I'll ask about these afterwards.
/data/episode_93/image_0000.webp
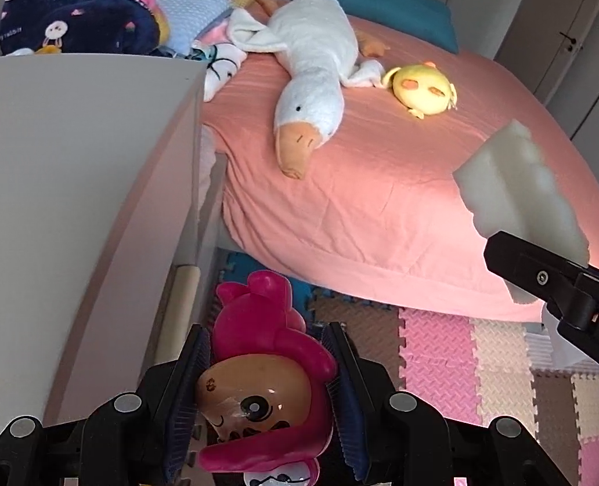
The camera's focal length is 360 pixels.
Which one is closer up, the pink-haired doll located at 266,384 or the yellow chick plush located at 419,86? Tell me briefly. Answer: The pink-haired doll sits closer.
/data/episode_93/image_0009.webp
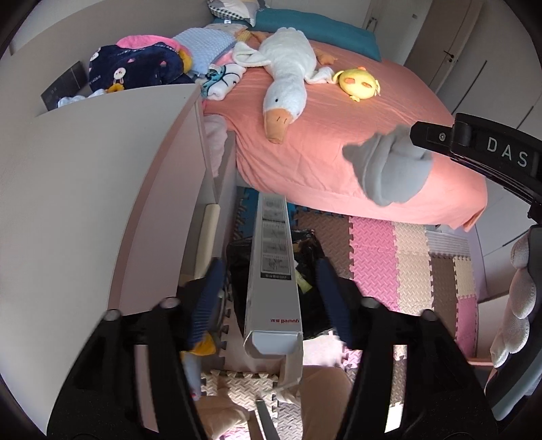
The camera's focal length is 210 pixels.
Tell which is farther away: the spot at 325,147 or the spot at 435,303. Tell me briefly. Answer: I'd go with the spot at 435,303.
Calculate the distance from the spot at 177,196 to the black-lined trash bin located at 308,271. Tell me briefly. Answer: Roughly 695 mm in a straight line.
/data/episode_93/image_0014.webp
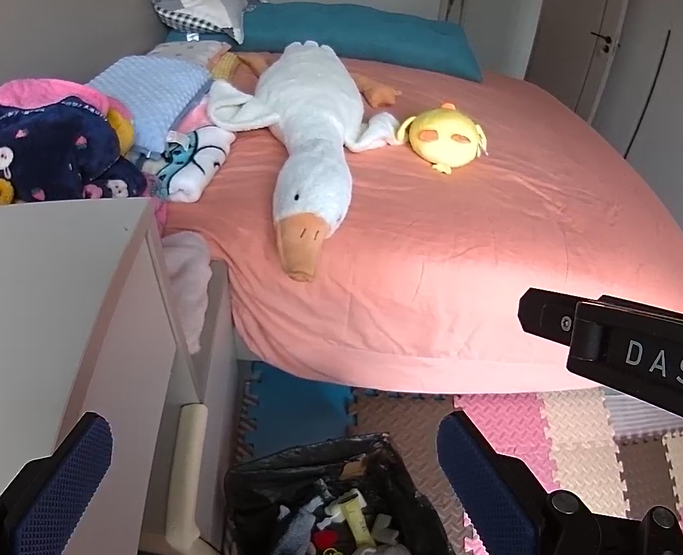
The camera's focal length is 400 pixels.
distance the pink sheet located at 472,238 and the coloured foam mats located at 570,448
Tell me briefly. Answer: Roughly 712 mm.
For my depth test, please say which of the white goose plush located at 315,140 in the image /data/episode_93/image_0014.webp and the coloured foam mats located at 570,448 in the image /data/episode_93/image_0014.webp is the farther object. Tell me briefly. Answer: Probably the coloured foam mats.
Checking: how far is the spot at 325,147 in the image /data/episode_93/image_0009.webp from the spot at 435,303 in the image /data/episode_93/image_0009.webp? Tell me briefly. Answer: Around 1097 mm, point to point.
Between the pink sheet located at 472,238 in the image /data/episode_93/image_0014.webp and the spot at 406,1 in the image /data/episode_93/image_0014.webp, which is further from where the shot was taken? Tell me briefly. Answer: That would be the spot at 406,1 in the image /data/episode_93/image_0014.webp.
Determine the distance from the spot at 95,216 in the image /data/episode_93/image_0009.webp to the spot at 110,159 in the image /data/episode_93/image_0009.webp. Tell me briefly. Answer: Close to 66 mm.
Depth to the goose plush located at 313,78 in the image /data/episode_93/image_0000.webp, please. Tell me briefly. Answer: Estimated at 707 mm.
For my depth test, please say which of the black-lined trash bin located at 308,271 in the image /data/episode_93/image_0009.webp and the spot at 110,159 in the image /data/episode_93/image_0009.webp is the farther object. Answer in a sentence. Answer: The more distant is the black-lined trash bin located at 308,271 in the image /data/episode_93/image_0009.webp.
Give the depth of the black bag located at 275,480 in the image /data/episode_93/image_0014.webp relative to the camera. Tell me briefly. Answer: Maybe 681 mm.
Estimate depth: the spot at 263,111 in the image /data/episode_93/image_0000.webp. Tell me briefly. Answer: I'd say 728 mm.
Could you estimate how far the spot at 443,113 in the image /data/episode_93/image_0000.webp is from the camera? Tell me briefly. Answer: Somewhere near 1008 mm.
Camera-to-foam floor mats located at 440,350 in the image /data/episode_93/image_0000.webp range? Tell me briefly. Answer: Roughly 1020 mm.
